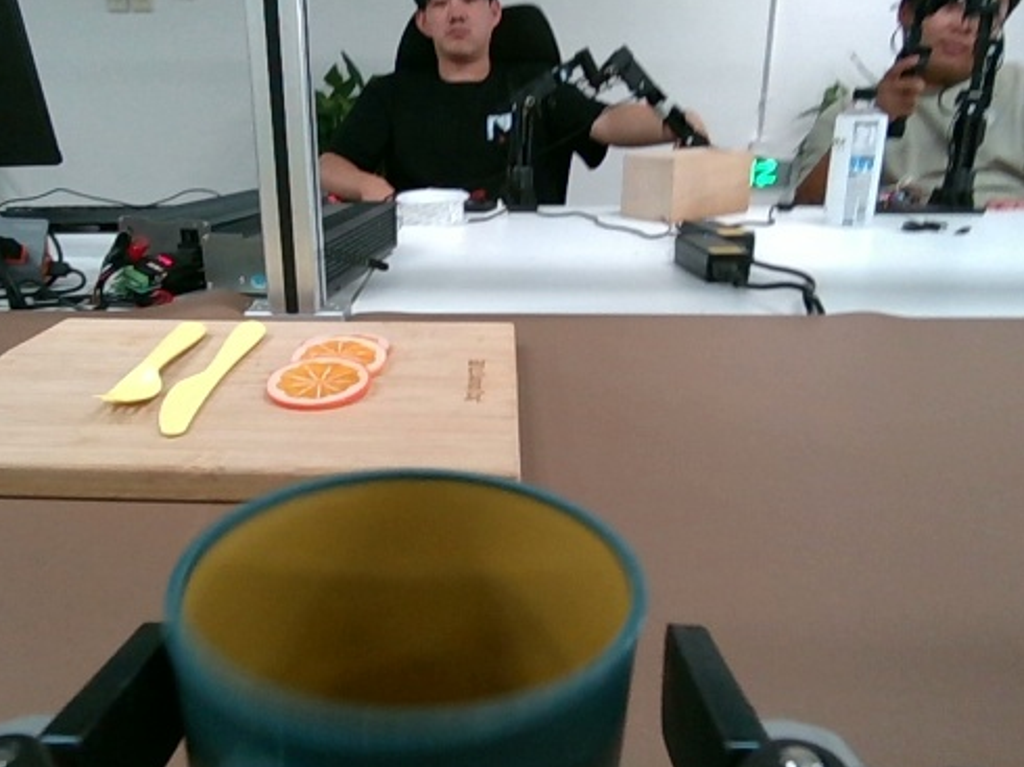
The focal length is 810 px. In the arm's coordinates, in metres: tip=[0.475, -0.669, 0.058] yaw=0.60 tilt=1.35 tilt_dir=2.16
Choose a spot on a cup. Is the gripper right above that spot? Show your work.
Cup: at (406, 659)
Where the gripper would land: (424, 712)
Error right in the picture ≈ -0.004 m
Error up in the picture ≈ 0.007 m
Picture right, in the arm's axes = (cos(yaw), sin(yaw)) = (cos(0.60), sin(0.60)) = (0.825, 0.565)
Picture up, in the arm's axes = (-sin(yaw), cos(yaw)) = (-0.565, 0.825)
Move = error right * picture right + error up * picture up = -0.004 * (0.825, 0.565) + 0.007 * (-0.565, 0.825) = (-0.007, 0.004) m
Target = tip + move = (0.475, -0.669) + (-0.007, 0.004) = (0.468, -0.665) m
Distance to move = sqrt((-0.007)^2 + 0.004^2) = 0.008 m
Lined up (within 0.02 m)? 0.008 < 0.02, so yes
